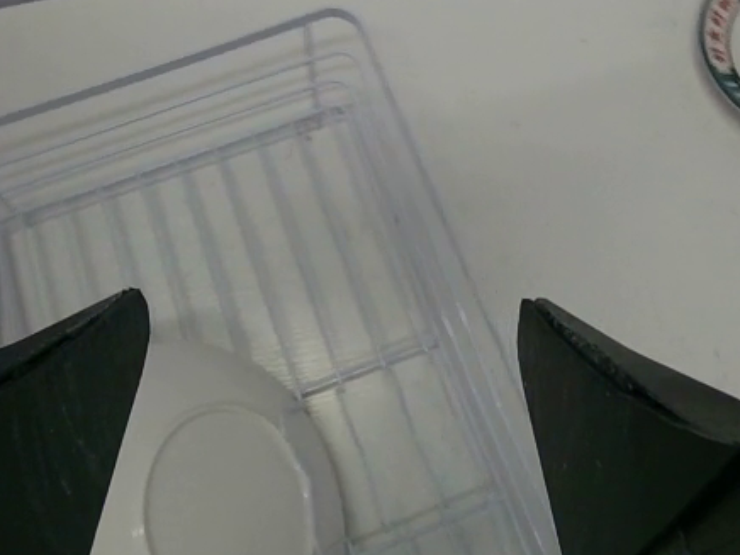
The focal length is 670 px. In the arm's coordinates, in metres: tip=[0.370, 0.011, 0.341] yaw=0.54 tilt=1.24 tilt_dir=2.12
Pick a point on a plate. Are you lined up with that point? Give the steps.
Plate: at (221, 523)
Spot straight below the gripper: (354, 423)
Gap right in the picture ≈ -0.060 m
Gap up in the picture ≈ -0.057 m
Picture right, in the arm's axes = (cos(yaw), sin(yaw)) = (cos(0.54), sin(0.54)) = (0.858, 0.514)
Picture up, in the arm's axes = (-sin(yaw), cos(yaw)) = (-0.514, 0.858)
Move = gap right × picture right + gap up × picture up = -0.060 × (0.858, 0.514) + (-0.057) × (-0.514, 0.858) = (-0.022, -0.080) m
Goal = tip + move = (0.370, 0.011) + (-0.022, -0.080) = (0.348, -0.069) m
Length of the move = √((-0.022)² + (-0.080)²) = 0.083 m
Lined up (within 0.02 m)? 0.083 ≥ 0.02, so no
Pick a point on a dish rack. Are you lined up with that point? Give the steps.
Dish rack: at (241, 179)
Spot straight below the gripper: (354, 423)
Gap right in the picture ≈ -0.089 m
Gap up in the picture ≈ 0.180 m
Picture right, in the arm's axes = (cos(yaw), sin(yaw)) = (cos(0.54), sin(0.54)) = (0.858, 0.514)
Picture up, in the arm's axes = (-sin(yaw), cos(yaw)) = (-0.514, 0.858)
Move = gap right × picture right + gap up × picture up = -0.089 × (0.858, 0.514) + 0.180 × (-0.514, 0.858) = (-0.169, 0.109) m
Goal = tip + move = (0.370, 0.011) + (-0.169, 0.109) = (0.201, 0.120) m
Length of the move = √((-0.169)² + 0.109²) = 0.201 m
Lined up (within 0.02 m)? 0.201 ≥ 0.02, so no
